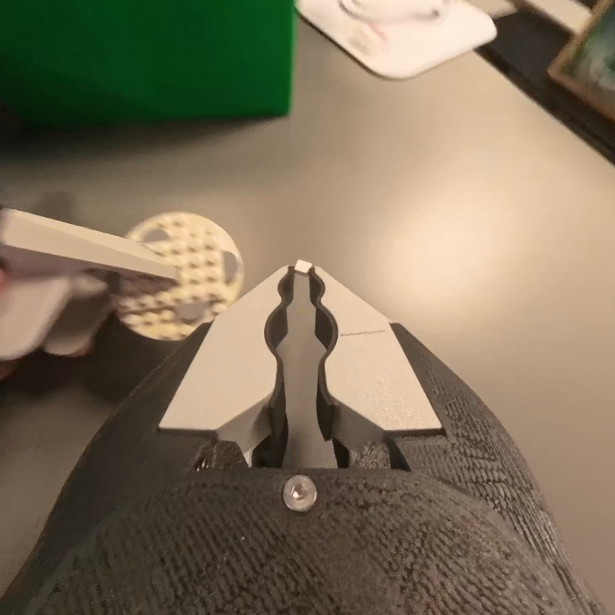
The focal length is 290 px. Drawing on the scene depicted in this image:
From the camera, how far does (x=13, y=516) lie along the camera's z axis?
139mm

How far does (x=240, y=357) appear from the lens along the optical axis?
0.083m

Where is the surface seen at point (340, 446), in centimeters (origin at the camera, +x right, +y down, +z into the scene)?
(1.7, 7.3, 15.4)

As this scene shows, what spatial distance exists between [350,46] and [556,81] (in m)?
0.202

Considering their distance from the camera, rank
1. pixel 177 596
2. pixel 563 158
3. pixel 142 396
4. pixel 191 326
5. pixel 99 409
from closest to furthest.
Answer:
1. pixel 177 596
2. pixel 142 396
3. pixel 191 326
4. pixel 99 409
5. pixel 563 158

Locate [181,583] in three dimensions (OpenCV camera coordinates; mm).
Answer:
(-18, 39, 42)

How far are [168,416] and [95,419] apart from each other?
0.409 feet

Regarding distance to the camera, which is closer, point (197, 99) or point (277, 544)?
point (277, 544)

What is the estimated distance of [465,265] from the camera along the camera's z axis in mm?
197

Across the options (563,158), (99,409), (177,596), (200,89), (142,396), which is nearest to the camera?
(177,596)

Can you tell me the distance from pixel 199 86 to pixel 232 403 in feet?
0.805

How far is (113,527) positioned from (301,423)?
0.118 meters

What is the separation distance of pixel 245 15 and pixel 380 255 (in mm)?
173

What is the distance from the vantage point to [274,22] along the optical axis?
0.574ft

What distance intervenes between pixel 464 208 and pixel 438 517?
0.721ft

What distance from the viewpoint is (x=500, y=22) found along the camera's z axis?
12.05 inches

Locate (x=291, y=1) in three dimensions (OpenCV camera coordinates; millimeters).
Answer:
(-10, -186, 166)

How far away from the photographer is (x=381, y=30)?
28.9 centimetres

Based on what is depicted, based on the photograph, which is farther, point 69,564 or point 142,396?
point 142,396

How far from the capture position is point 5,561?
0.133 metres

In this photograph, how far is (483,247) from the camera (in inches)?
7.96

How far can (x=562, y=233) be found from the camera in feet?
0.684

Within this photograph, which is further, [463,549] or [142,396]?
[142,396]
